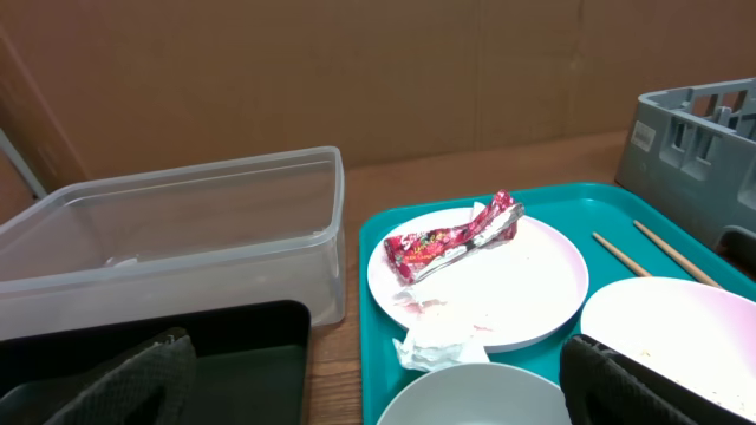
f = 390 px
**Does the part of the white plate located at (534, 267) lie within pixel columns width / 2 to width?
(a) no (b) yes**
(b) yes

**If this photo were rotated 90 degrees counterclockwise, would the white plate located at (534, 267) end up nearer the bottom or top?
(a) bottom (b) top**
(b) top

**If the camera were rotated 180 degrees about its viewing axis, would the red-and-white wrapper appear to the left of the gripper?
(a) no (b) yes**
(b) yes

